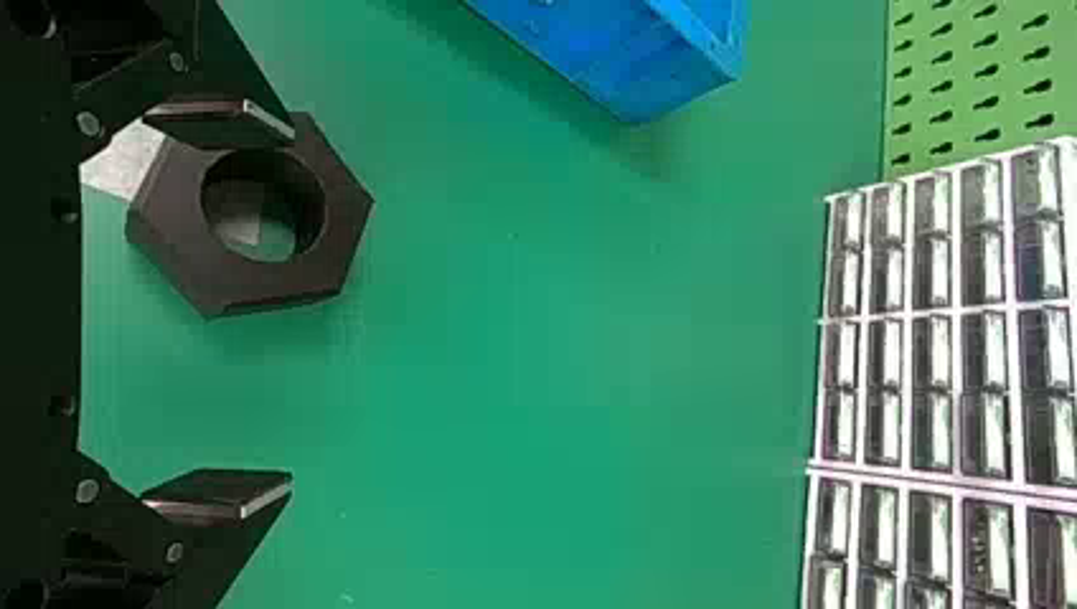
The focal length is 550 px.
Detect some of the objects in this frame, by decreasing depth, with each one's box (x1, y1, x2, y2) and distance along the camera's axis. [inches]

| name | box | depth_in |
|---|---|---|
| green perforated pegboard | [884, 0, 1077, 178] | 29.2 |
| blue plastic bin | [465, 0, 744, 122] | 14.9 |
| black hexagonal nut | [127, 114, 373, 317] | 8.4 |

